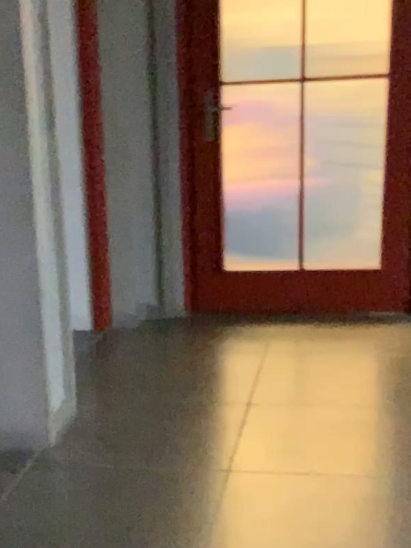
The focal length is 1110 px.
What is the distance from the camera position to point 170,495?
3424mm

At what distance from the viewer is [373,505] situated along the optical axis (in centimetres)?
333

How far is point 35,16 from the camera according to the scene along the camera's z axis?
3.75 m

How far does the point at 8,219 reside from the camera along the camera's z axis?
3.72m

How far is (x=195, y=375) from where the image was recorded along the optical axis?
4643mm

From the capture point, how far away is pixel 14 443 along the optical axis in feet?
12.6

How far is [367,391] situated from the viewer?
4381 millimetres
